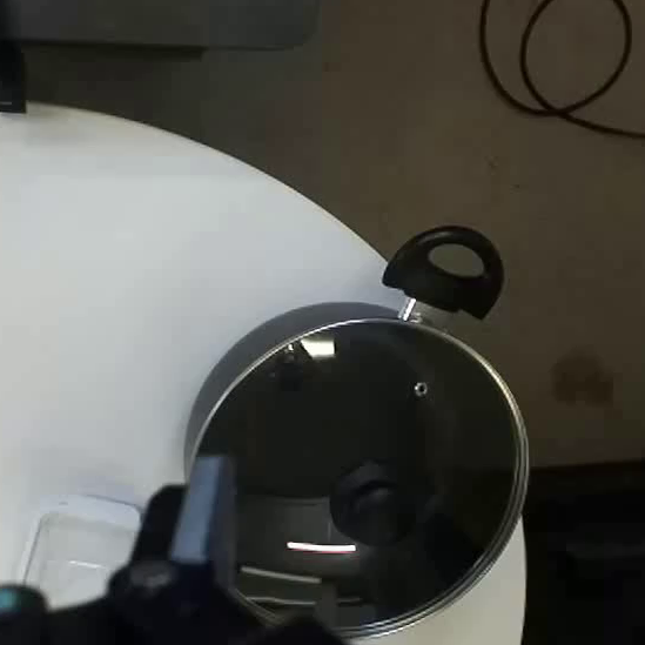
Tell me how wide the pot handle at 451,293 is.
7.3 cm
